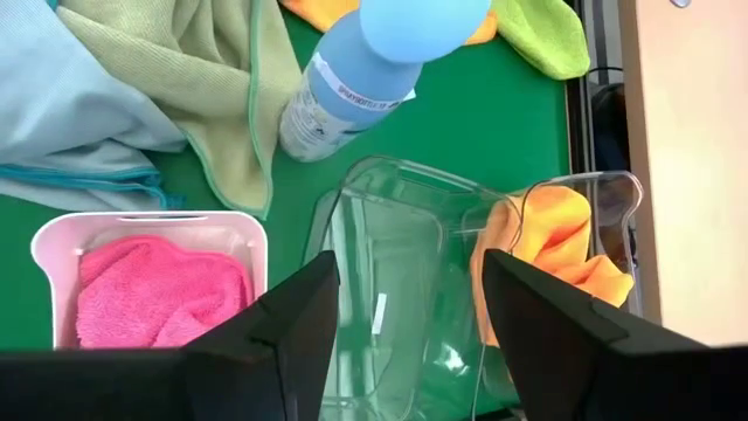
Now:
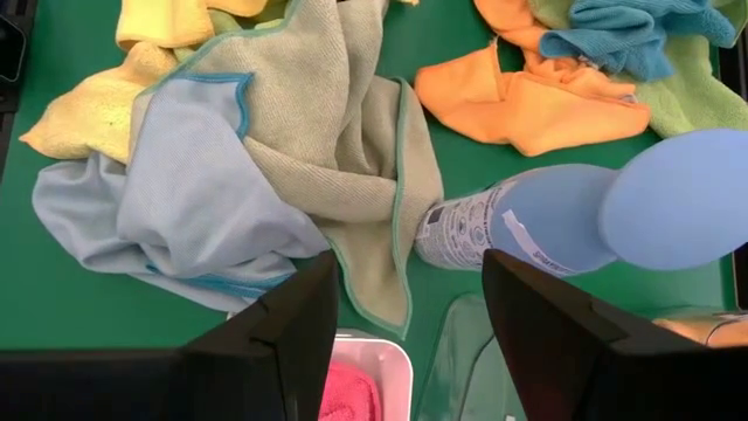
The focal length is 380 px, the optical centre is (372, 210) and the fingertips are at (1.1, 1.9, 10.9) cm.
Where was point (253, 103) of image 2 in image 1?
out of view
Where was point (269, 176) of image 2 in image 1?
[92, 48]
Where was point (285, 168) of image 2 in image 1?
[111, 41]
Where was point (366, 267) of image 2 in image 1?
[229, 161]
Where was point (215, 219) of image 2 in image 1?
[30, 92]
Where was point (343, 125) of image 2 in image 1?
[184, 9]
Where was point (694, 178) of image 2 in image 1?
out of view
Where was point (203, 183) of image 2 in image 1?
[8, 49]
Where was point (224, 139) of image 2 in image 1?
[31, 6]
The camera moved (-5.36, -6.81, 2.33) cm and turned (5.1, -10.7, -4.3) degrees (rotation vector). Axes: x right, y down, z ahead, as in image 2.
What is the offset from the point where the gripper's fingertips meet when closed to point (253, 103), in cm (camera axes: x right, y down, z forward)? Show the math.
In image 1: out of view, so can't triangulate
Depth by eye ≈ 26.1 cm
Right of the camera = (x - centre x) * depth / focal length = (253 - 372) * 26.1 / 380 = -8.2 cm
Down from the camera = (y - centre y) * depth / focal length = (103 - 210) * 26.1 / 380 = -7.3 cm
From the fingertips = (right, down, depth) - fingertips = (-8.2, -7.3, 26.1) - (1.1, 1.9, 10.9) = (-9.3, -9.2, 15.2) cm
Between the fingers? no
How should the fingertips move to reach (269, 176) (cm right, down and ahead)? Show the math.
In image 1: (92, 48)
Lens distortion: small
Without the rotation = (92, 48) rotated by (-5.1, 10.7, 4.3) degrees = (206, 86)
Disparity in y = 86 - 176 = -90 px
Pixels from centre = 86 - 210 = -124 px
Depth = (focal length * move down - pixels from centre * move ahead) / disparity = (380 * (-6.81) - (-124) * 2.33) / (-90) = (-2587.8 - (-288.92)) / (-90) = -2298.88 / (-90) = 25.5 cm
Right of the camera = (x - centre x) * depth / focal length = (269 - 372) * 25.5 / 380 = -6.9 cm
Down from the camera = (y - centre y) * depth / focal length = (176 - 210) * 25.5 / 380 = -2.3 cm
From the fingertips = (right, down, depth) - fingertips = (-6.9, -2.3, 25.5) - (1.1, 1.9, 10.9) = (-8.0, -4.2, 14.6) cm
Between the fingers? no
